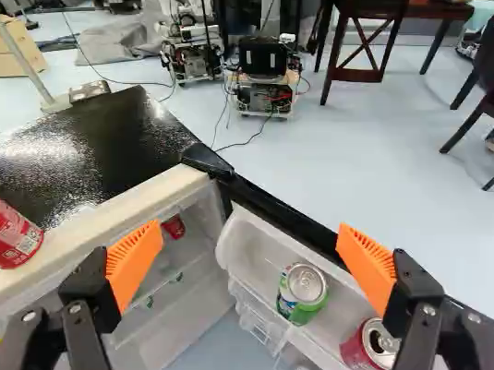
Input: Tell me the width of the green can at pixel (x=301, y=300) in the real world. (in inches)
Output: 2.4 inches or so.
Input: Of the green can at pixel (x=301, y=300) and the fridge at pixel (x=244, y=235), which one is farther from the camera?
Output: The fridge is further away.
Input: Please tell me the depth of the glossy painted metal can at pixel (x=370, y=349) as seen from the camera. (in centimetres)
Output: That's 25.5 centimetres.
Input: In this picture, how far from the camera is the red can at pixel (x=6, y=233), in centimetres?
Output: Roughly 23.3 centimetres.
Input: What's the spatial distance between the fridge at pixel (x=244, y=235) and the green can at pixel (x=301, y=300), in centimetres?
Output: I get 13.6 centimetres.
